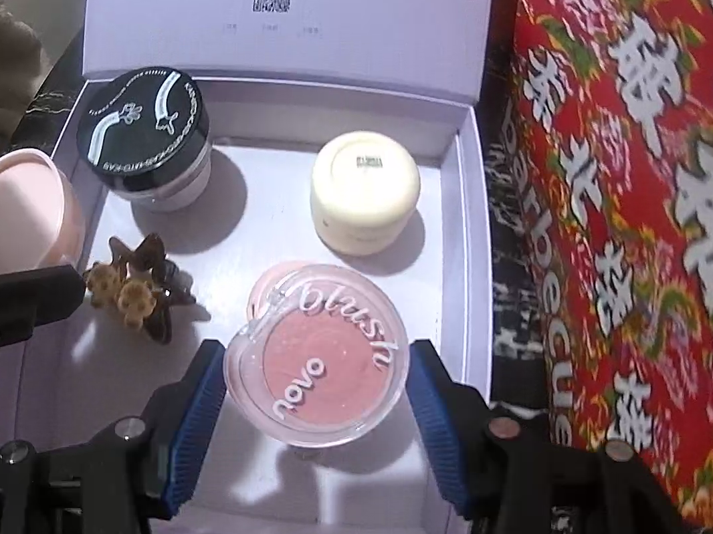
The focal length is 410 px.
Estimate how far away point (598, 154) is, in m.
0.133
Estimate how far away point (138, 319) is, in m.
0.172
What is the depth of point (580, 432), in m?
0.152
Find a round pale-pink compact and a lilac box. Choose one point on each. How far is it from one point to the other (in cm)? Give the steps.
Round pale-pink compact: pixel (316, 370), depth ≈ 11.5 cm
Lilac box: pixel (379, 41), depth ≈ 18.6 cm
Gap across the image ≈ 14.0 cm
Depth gap = 18.6 - 11.5 = 7.1 cm
Total distance = √(gap across the image² + depth gap²) = √(14.0² + 7.1²) = 15.7 cm
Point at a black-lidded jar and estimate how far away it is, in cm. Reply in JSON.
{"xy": [142, 132], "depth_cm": 17.4}
